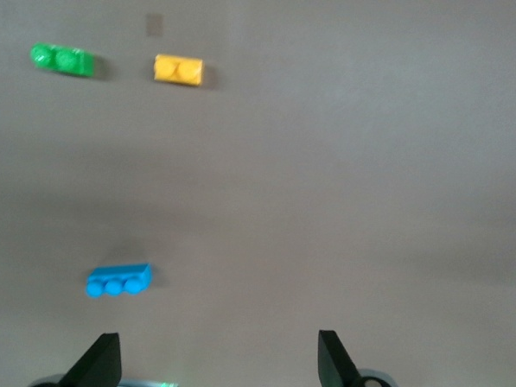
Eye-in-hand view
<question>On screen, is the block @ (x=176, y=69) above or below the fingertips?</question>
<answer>The block @ (x=176, y=69) appears above the fingertips in the image.</answer>
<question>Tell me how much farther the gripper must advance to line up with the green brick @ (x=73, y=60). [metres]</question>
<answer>Around 0.305 m forward.</answer>
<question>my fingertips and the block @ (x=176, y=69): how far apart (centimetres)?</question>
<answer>Close to 40.5 cm.</answer>
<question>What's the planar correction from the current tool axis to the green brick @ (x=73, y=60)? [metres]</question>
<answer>It's 0.218 m left and 0.239 m up.</answer>
